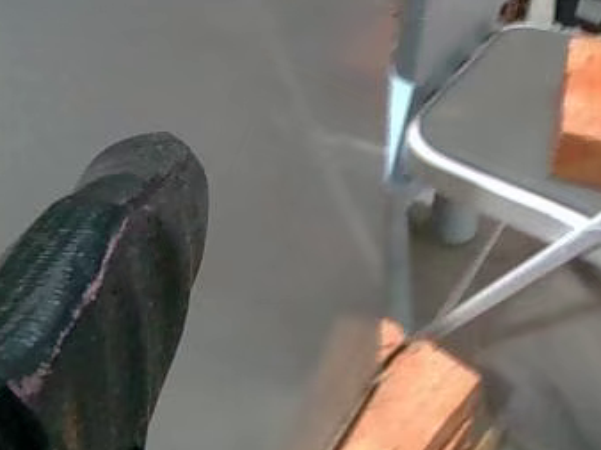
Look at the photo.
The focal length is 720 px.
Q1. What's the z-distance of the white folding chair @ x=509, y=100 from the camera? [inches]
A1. about 32.5 inches

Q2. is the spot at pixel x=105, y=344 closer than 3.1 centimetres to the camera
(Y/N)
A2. N

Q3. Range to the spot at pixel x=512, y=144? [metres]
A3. about 0.771 metres

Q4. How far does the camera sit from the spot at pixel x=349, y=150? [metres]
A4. about 0.533 metres

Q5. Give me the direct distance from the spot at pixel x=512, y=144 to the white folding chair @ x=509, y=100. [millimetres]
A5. about 81 millimetres

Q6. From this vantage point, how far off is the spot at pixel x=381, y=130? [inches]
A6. about 22.6 inches

